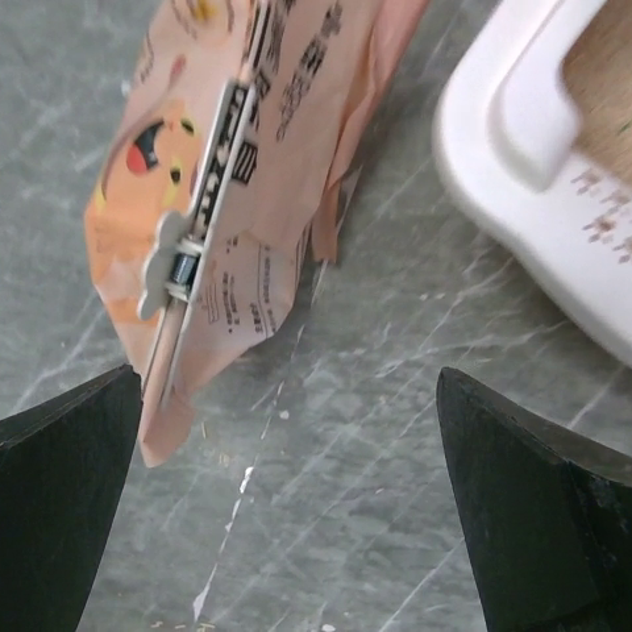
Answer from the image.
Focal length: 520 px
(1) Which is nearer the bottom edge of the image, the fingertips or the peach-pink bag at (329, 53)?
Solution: The fingertips
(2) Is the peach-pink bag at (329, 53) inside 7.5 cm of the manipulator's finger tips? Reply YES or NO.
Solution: NO
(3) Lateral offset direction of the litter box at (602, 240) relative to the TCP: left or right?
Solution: Right
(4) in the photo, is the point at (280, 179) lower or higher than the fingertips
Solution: Higher
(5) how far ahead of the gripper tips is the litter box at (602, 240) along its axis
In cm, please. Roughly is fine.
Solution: 9 cm
